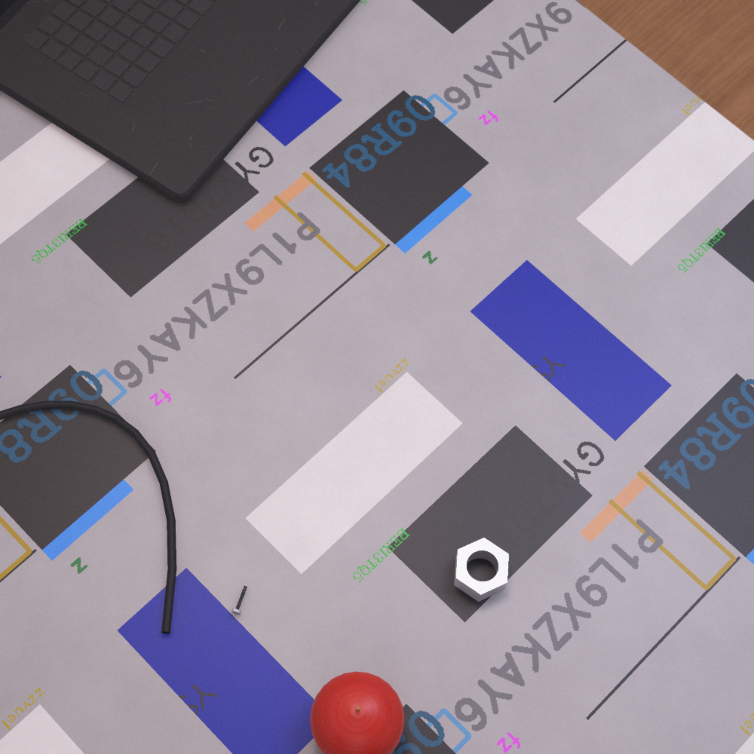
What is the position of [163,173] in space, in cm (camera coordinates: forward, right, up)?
(125.3, -18.1, 17.2)

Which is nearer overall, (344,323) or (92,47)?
(344,323)

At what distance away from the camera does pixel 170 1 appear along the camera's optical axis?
132.4cm

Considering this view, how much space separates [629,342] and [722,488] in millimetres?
142

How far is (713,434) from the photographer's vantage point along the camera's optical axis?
1181 mm

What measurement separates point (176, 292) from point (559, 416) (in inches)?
12.98

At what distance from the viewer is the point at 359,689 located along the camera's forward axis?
1.033m

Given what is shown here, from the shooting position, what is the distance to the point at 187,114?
4.193ft

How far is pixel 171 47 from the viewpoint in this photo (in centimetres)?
130.5

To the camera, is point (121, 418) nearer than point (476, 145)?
Yes

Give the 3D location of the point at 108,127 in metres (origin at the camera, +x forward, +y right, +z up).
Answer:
(1.270, -0.230, 0.214)

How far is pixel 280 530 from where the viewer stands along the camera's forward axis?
1.141 metres

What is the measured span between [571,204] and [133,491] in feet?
1.449

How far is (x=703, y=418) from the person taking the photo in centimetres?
118.7

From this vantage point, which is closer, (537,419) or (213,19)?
(537,419)

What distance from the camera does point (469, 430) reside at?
117.8cm

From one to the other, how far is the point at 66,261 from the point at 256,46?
260 millimetres
